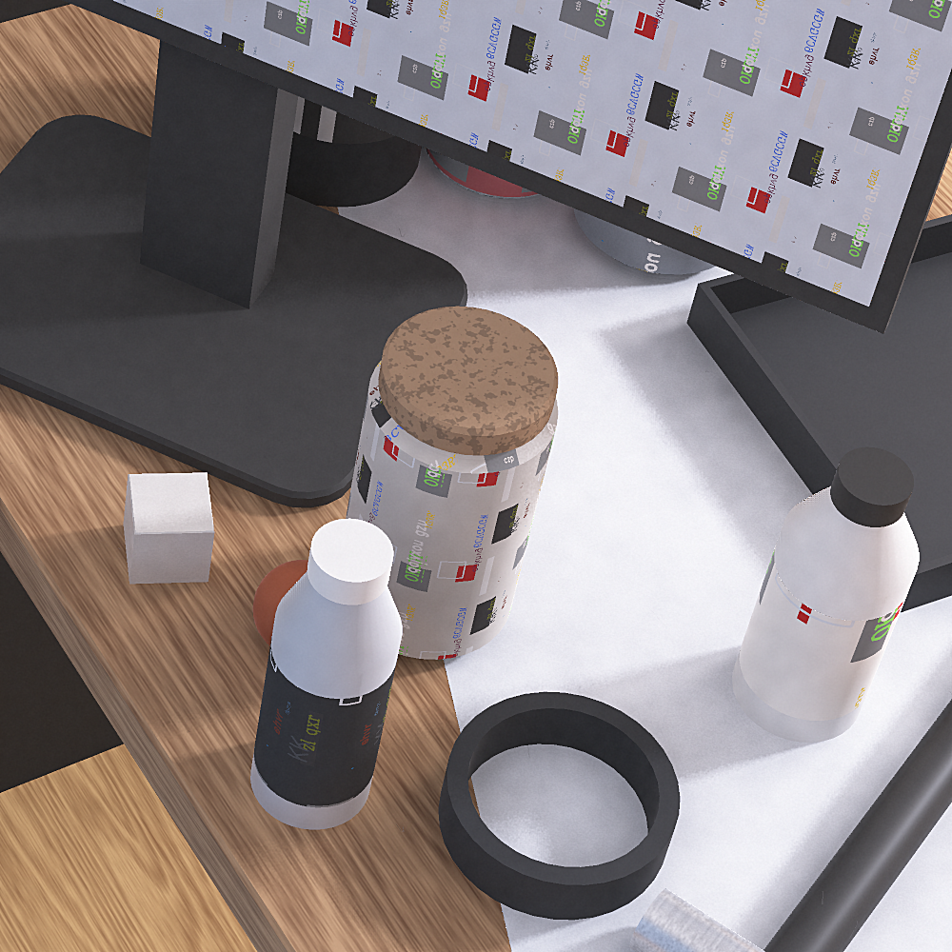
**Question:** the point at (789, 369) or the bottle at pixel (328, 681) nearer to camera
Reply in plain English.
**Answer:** The bottle at pixel (328, 681), it seems.

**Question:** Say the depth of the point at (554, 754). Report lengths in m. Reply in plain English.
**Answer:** The point at (554, 754) sits about 1.21 m away.

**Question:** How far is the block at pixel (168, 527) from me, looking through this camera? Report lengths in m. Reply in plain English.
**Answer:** The camera is 1.21 m from the block at pixel (168, 527).

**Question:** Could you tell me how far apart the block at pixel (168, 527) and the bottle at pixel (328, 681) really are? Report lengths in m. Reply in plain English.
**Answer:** Roughly 0.15 m in a straight line.

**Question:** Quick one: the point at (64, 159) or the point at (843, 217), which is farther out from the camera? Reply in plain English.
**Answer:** The farther one is the point at (64, 159).

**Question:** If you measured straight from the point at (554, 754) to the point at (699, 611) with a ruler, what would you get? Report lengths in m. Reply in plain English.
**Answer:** Roughly 0.10 m in a straight line.

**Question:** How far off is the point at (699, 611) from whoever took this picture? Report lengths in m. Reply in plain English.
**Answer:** It's 1.27 m away.

